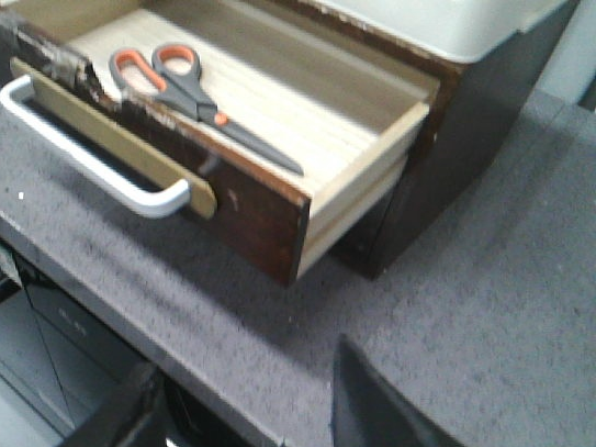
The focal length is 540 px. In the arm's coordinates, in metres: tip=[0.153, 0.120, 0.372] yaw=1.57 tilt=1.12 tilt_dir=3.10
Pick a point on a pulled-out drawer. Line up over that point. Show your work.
Pulled-out drawer: pixel (256, 219)
Where the gripper would land: below the picture
Gap right in the picture: about 0.012 m
Gap up in the picture: about 0.172 m
Picture right, in the arm's axes = (cos(yaw), sin(yaw)) = (cos(1.57), sin(1.57)) = (0.001, 1.000)
Picture up, in the arm's axes = (-sin(yaw), cos(yaw)) = (-1.000, 0.001)
Move = gap right * picture right + gap up * picture up = 0.012 * (0.001, 1.000) + 0.172 * (-1.000, 0.001) = (-0.172, 0.012) m
Target = tip + move = (0.153, 0.120) + (-0.172, 0.012) = (-0.019, 0.132) m
Distance to move = sqrt((-0.172)^2 + 0.012^2) = 0.172 m
Lined up before moving (within 0.02 m)? 0.172 >= 0.02, so no
